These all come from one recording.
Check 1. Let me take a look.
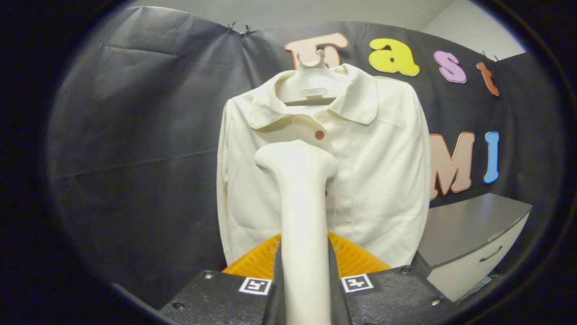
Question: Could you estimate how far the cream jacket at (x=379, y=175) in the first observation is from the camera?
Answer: 23.4 cm

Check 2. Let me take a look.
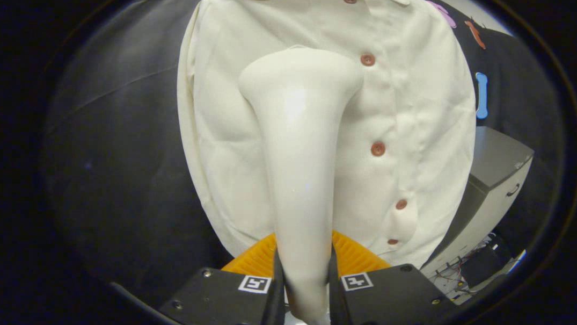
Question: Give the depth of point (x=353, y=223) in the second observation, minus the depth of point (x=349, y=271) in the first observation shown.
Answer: 11.1 cm

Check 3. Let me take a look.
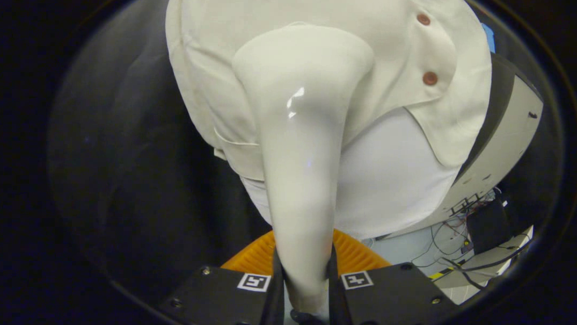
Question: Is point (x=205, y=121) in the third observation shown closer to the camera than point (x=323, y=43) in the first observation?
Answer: Yes

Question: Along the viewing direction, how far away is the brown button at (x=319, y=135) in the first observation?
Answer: 26.0 cm

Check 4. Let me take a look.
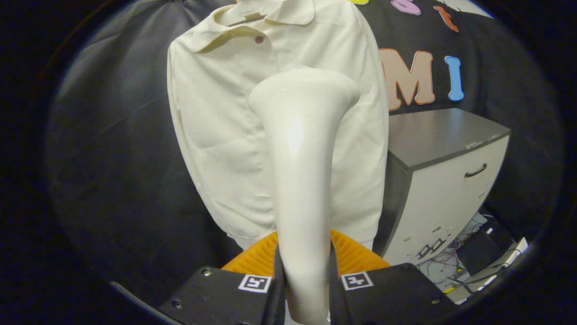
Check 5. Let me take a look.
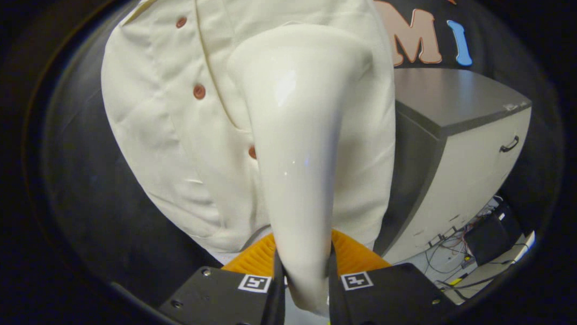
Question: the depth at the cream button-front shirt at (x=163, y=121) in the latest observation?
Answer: 14.7 cm

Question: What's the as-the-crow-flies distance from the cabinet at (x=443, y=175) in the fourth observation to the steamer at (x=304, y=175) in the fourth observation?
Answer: 35.0 cm

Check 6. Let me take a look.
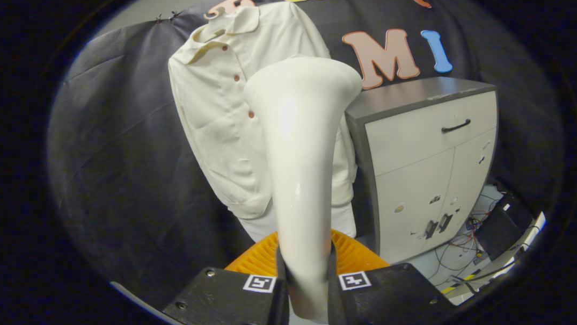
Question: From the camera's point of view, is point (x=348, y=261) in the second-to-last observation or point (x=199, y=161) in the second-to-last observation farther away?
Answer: Point (x=199, y=161) in the second-to-last observation

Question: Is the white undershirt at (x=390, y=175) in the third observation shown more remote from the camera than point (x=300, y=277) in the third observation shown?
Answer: Yes

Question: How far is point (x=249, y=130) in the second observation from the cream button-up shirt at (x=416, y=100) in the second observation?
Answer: 17.0 cm

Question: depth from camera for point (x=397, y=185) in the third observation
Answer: 21.3 cm

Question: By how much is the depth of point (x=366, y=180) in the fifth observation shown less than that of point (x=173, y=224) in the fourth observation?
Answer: 23.4 cm

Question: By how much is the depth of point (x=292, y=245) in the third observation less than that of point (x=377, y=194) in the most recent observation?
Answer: 29.0 cm

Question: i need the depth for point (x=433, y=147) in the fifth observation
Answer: 12.5 cm

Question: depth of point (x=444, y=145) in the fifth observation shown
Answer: 11.9 cm

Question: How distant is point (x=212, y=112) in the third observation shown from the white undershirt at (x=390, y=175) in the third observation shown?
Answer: 23.3 cm

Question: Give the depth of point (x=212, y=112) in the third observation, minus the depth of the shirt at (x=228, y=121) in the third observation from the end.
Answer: -10.5 cm

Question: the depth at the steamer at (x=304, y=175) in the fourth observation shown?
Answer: 9.8 cm

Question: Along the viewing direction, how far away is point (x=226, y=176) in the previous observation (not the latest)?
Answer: 17.7 cm

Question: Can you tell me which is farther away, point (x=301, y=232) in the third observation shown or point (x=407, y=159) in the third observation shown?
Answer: Point (x=407, y=159) in the third observation shown

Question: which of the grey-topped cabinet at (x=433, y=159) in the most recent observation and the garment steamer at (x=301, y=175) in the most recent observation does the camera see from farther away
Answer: The grey-topped cabinet

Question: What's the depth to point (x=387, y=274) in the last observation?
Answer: 5.8 cm

